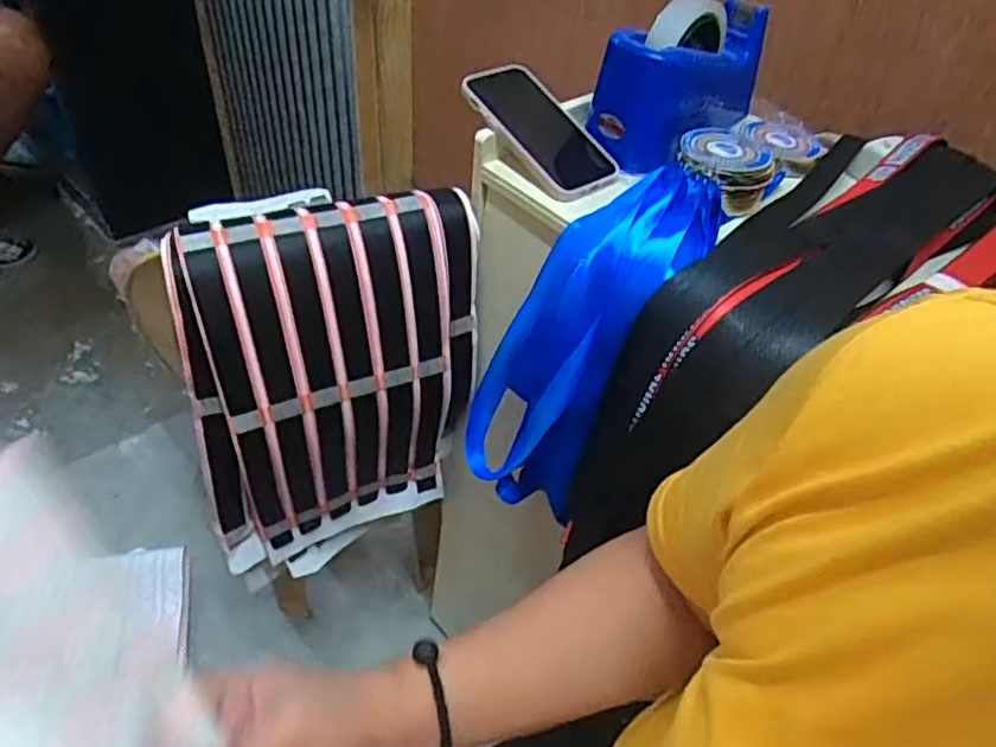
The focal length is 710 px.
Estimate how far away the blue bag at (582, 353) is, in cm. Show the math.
Edge pixels: (680, 165), (498, 498)
Real span ~ 33.5 cm
Span in the image = sqrt((680 - 498)**2 + (498 - 165)**2) = 379 px
Distance from the camera = focal length * real span / span in the image = 710 * 33.5 / 379 = 62.8 cm
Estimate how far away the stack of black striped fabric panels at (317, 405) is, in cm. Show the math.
Edge pixels: (307, 204), (307, 576)
Real span ~ 37.7 cm
Span in the image = 576 - 204 = 372 px
Distance from the camera = focal length * real span / span in the image = 710 * 37.7 / 372 = 72.0 cm
